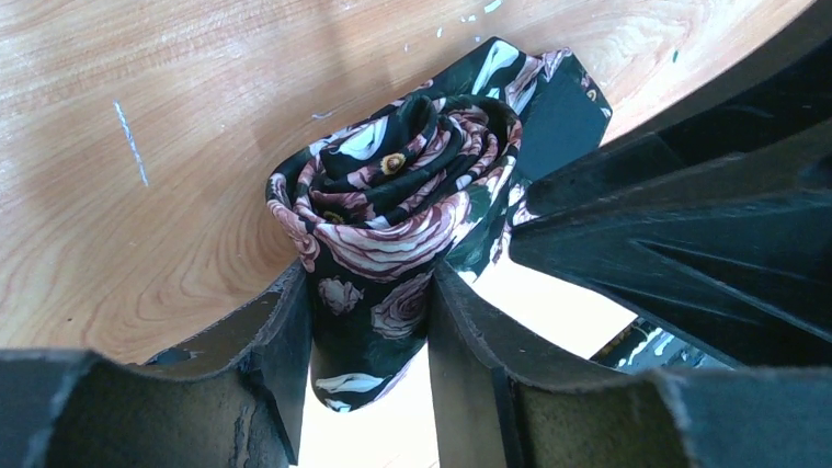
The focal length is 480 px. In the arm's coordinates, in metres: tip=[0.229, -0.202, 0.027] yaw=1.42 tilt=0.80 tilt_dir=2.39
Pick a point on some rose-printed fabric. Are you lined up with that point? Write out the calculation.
Rose-printed fabric: at (397, 196)
Where the gripper would land, going straight down: (339, 244)
Gap right in the image ≈ -0.005 m (as if seen from straight overhead; perspective puts the point's pixel right of the landing spot)
Gap up in the image ≈ 0.028 m
Image right, in the arm's axes = (cos(yaw), sin(yaw)) = (cos(1.42), sin(1.42)) = (0.150, 0.989)
Image up, in the arm's axes = (-sin(yaw), cos(yaw)) = (-0.989, 0.150)
Move = gap right · image right + gap up · image up = -0.005 · (0.150, 0.989) + 0.028 · (-0.989, 0.150) = (-0.028, -0.001) m
Target = tip + move = (0.229, -0.202) + (-0.028, -0.001) = (0.201, -0.203) m
Distance to move = √((-0.028)² + (-0.001)²) = 0.028 m
Lined up (within 0.02 m)? 0.028 ≥ 0.02, so no
